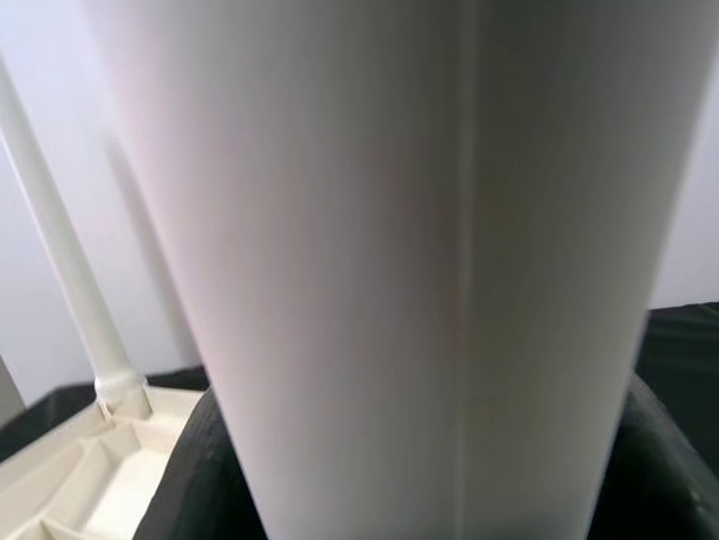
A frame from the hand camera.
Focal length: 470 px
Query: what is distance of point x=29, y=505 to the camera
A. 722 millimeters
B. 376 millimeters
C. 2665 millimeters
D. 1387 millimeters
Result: B
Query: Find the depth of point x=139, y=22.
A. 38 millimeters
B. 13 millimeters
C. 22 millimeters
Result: A
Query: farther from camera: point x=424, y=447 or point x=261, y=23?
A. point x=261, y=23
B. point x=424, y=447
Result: B
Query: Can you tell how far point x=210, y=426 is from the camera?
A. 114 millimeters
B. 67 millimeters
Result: B
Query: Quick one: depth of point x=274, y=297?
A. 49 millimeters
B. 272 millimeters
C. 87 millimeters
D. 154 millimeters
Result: A
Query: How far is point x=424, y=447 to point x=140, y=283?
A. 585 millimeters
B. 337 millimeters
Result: A
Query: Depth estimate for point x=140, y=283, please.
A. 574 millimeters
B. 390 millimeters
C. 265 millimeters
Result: A
